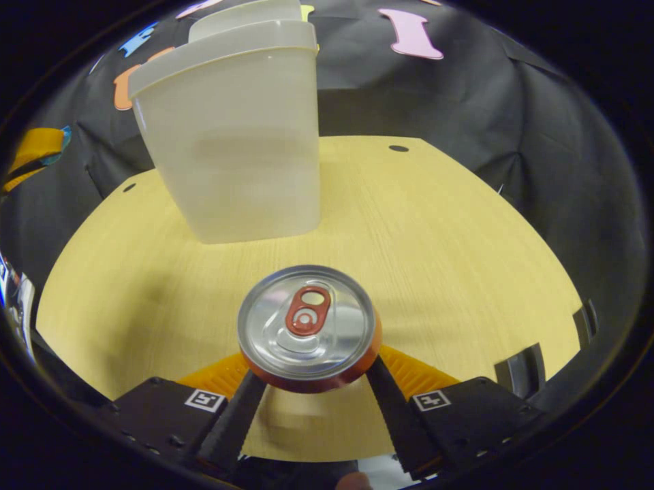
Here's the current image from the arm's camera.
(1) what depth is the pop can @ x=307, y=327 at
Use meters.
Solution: 0.092
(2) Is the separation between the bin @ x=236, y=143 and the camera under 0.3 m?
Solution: Yes.
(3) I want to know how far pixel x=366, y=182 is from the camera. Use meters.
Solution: 0.363
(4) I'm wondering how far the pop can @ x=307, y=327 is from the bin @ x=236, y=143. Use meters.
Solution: 0.184
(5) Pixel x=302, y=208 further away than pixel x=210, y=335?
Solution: Yes.
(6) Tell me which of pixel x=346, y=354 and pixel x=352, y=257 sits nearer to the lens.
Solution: pixel x=346, y=354
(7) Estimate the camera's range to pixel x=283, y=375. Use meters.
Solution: 0.077
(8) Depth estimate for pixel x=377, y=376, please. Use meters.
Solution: 0.097
